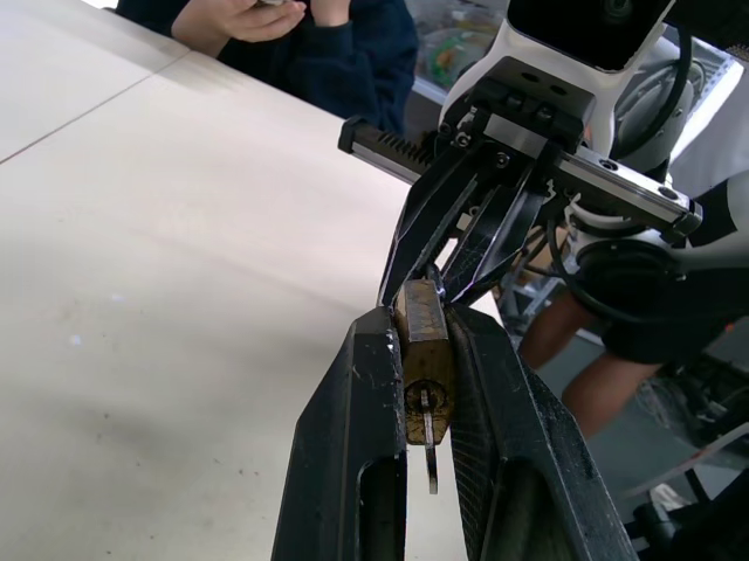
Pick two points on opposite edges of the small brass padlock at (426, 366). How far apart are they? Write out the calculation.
Actual size ≈ 3.3 cm
Endpoints: (419, 280), (434, 444)
Size in pixels = √((434 − 419)² + (444 − 280)²) = 165 px
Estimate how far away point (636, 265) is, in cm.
30.6
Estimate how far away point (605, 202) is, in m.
0.134
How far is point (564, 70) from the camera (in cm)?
13.7
